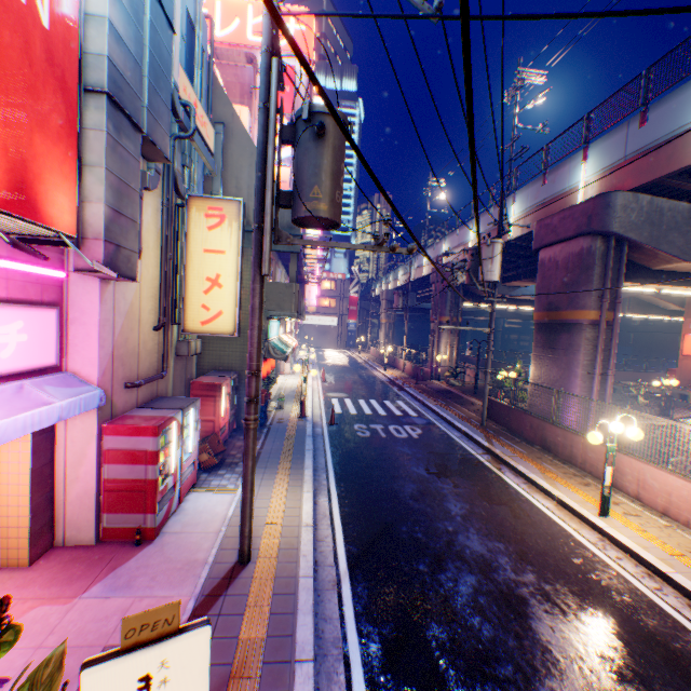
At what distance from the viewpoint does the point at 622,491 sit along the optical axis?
916 cm

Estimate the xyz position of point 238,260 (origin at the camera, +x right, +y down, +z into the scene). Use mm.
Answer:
(-2665, -2102, 8570)

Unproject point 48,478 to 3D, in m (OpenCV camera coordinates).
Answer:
(-4.83, 2.16, 5.61)

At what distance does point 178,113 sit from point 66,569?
8.72 m

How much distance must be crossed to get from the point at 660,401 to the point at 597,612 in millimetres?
17408

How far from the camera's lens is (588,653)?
15.3 feet

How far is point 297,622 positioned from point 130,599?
238cm

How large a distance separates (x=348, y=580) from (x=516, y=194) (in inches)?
793

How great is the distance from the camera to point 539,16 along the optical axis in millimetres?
3010

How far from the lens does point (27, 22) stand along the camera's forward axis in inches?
147

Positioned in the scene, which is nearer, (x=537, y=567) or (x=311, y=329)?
(x=537, y=567)

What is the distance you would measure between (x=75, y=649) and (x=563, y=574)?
742cm

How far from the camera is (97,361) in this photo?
18.8 feet

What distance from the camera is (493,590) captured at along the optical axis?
5.73 m

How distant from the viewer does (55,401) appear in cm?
473

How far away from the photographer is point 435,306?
2833 cm

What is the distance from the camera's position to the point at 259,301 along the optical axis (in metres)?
5.45

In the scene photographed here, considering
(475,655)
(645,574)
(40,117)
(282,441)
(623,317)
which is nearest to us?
(40,117)

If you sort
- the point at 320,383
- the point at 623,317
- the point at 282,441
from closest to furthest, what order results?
the point at 282,441 < the point at 320,383 < the point at 623,317

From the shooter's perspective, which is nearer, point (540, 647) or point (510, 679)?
point (510, 679)

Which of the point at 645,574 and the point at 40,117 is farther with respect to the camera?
the point at 645,574

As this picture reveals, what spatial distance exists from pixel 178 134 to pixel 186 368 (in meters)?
5.83

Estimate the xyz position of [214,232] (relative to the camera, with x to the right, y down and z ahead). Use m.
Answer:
(-3.22, -2.77, 8.48)
